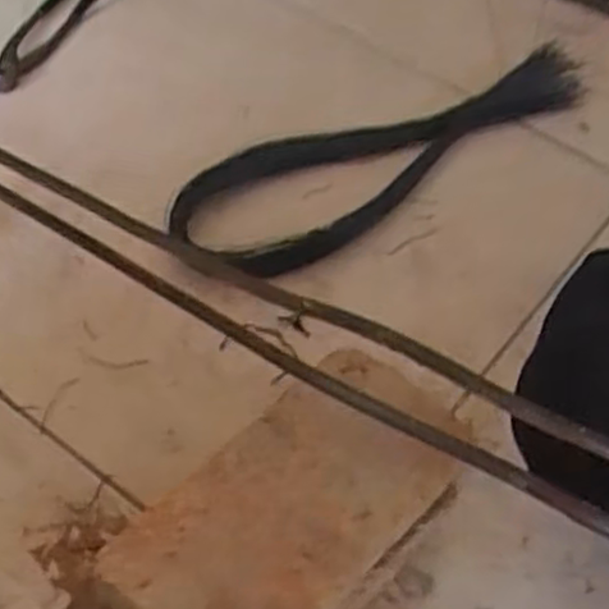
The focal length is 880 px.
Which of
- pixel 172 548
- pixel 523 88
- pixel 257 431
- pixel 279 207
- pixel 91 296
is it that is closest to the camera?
pixel 172 548

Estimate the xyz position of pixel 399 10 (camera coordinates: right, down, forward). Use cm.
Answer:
(9.6, -30.1, 96.9)

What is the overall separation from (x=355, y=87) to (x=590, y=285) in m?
0.411

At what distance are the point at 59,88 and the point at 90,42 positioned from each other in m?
0.058

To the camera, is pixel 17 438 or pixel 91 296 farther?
pixel 91 296

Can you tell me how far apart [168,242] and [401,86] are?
47.8 cm

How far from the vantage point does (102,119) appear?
2.691 feet

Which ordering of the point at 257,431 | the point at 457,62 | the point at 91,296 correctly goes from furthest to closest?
the point at 457,62 > the point at 91,296 > the point at 257,431

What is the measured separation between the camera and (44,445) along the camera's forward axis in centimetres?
57.3

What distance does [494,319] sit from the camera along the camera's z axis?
0.693m

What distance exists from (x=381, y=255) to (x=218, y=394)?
0.187 meters

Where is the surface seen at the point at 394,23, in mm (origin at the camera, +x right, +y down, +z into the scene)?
(91, -290, 975)

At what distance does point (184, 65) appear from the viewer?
0.826m

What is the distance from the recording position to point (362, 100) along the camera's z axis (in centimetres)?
84.7

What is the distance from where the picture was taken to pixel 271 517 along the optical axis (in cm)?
45.1

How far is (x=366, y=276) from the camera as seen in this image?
0.696 m

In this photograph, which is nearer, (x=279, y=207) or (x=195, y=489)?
(x=195, y=489)

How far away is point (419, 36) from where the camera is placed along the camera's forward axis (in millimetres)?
965

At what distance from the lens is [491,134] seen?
825 mm

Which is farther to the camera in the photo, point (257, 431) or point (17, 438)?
point (17, 438)

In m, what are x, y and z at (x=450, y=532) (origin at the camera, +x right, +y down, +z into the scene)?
(0.096, 0.150, 0.569)

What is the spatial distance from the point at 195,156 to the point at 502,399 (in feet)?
1.622

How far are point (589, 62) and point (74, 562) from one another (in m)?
0.663
